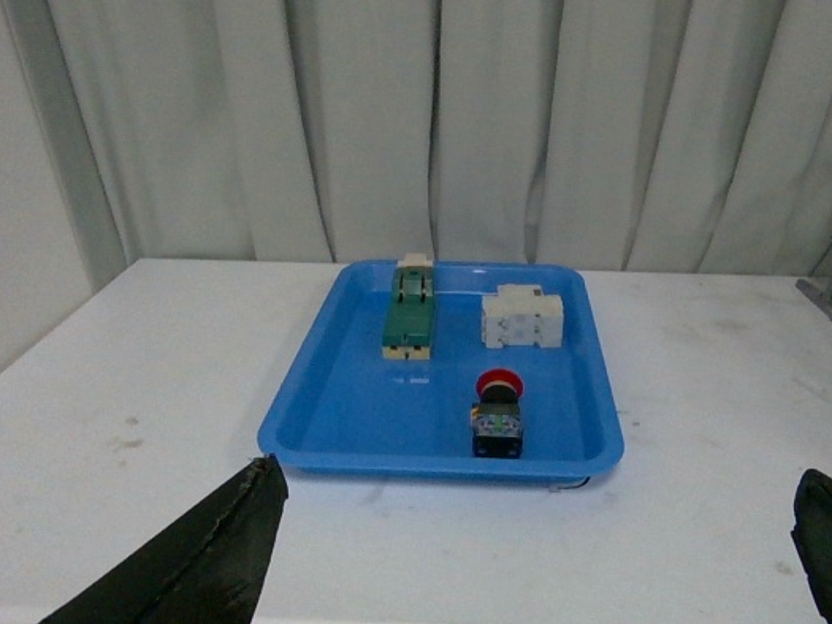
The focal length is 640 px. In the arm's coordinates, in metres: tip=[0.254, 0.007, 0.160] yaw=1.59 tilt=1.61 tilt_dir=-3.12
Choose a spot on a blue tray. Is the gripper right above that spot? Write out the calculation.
Blue tray: at (347, 418)
Going straight down, the gripper lands: below the picture
Error right in the picture ≈ -0.104 m
Error up in the picture ≈ 0.344 m
Picture right, in the arm's axes = (cos(yaw), sin(yaw)) = (cos(1.59), sin(1.59)) = (-0.019, 1.000)
Picture up, in the arm's axes = (-sin(yaw), cos(yaw)) = (-1.000, -0.019)
Move = error right * picture right + error up * picture up = -0.104 * (-0.019, 1.000) + 0.344 * (-1.000, -0.019) = (-0.342, -0.111) m
New position = tip + move = (0.254, 0.007) + (-0.342, -0.111) = (-0.088, -0.104) m
Distance to move = sqrt((-0.342)^2 + (-0.111)^2) = 0.360 m
Lined up (within 0.02 m)? 0.360 >= 0.02, so no
